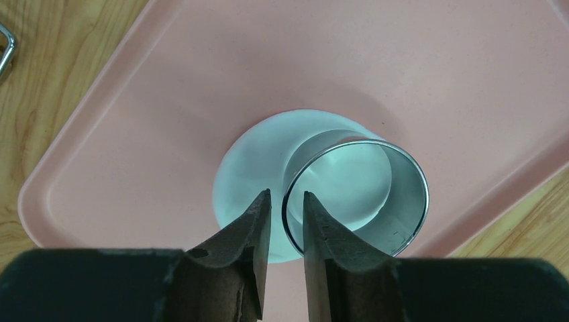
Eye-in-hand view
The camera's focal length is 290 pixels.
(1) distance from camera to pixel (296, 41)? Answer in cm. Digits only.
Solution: 15.3
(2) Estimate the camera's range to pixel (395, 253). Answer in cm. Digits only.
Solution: 14.6
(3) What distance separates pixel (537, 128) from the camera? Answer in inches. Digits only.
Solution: 6.6
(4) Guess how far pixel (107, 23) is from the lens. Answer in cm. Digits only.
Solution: 15.1
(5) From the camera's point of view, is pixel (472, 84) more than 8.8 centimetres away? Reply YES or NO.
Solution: YES.
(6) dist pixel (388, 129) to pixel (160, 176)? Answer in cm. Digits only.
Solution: 13.9
